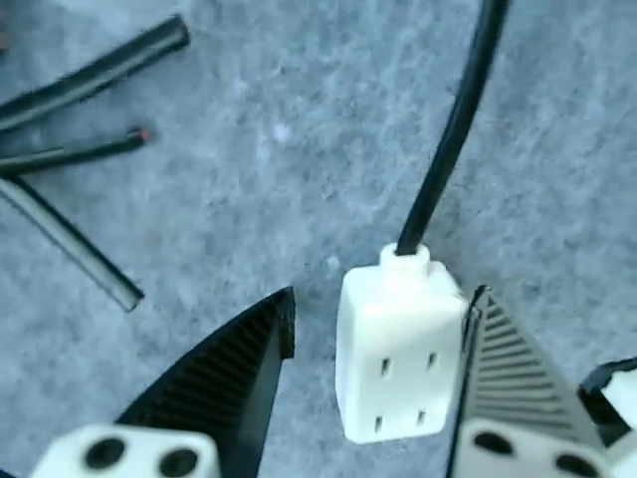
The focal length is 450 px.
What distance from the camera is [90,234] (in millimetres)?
109

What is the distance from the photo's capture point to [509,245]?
0.406 ft

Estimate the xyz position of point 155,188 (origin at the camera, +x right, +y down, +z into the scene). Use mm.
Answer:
(-38, -12, 105)

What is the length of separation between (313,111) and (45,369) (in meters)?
0.10

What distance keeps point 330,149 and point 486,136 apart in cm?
3.8

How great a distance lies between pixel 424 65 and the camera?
0.10m

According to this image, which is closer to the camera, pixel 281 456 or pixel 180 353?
pixel 180 353

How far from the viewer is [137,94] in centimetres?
9.5

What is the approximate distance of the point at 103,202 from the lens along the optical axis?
0.345ft

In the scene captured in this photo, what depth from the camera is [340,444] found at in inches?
6.08

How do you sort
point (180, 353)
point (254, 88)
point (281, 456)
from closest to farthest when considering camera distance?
point (254, 88)
point (180, 353)
point (281, 456)

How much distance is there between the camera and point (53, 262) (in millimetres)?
111

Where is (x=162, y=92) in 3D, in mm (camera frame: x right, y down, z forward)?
(-33, -31, 95)

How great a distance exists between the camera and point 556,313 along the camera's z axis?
137mm

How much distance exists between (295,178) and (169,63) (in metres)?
0.04

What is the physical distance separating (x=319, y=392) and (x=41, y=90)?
0.11 metres

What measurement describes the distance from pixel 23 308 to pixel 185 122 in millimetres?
66

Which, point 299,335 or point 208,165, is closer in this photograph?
point 208,165

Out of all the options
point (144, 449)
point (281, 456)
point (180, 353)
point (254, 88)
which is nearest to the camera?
point (144, 449)

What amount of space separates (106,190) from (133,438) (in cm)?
5.6

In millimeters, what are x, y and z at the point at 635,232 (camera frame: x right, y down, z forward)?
(89, -2, 126)

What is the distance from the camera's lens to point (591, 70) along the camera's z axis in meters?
0.10

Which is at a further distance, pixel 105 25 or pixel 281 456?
pixel 281 456
